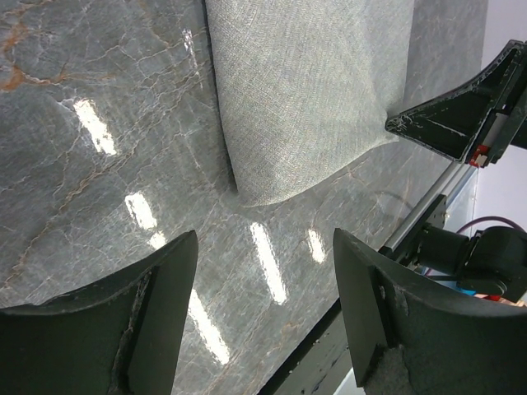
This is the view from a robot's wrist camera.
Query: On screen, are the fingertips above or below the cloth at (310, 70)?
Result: Below
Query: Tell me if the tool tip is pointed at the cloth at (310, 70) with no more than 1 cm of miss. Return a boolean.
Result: False
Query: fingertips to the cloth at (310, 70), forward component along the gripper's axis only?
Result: ~128 mm
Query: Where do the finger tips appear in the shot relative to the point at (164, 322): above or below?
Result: Above
